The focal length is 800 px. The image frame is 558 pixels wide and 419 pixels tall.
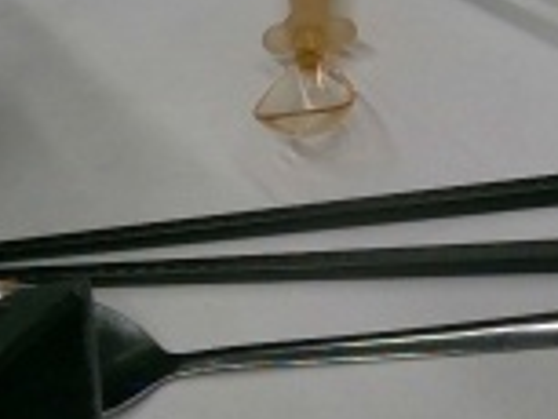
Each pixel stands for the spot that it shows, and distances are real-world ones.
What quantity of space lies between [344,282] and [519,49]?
9.5 centimetres

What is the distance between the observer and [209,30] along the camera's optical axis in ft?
0.875

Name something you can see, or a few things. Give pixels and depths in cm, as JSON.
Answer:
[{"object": "amber plastic spoon", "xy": [308, 12], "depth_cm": 25.0}, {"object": "steel spoon", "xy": [443, 340], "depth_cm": 15.9}]

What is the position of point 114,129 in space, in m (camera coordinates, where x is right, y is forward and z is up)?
(-0.046, 0.239, 0.023)

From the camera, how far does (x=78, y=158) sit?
0.233 meters

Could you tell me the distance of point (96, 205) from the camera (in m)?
0.216

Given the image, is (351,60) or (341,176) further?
(351,60)

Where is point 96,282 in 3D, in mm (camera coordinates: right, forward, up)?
(-42, 195, -18)

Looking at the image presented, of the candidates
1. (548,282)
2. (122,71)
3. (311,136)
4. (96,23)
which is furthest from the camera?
(96,23)

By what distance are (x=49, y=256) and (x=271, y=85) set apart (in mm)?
79

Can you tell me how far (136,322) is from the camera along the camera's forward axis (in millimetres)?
185

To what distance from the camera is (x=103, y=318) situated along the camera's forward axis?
0.181 m

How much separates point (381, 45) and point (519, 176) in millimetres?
71

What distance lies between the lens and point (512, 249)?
16.9 centimetres

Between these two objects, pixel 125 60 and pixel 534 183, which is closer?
pixel 534 183

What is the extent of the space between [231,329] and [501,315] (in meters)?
0.059

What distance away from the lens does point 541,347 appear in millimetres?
153

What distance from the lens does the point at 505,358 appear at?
6.04 inches
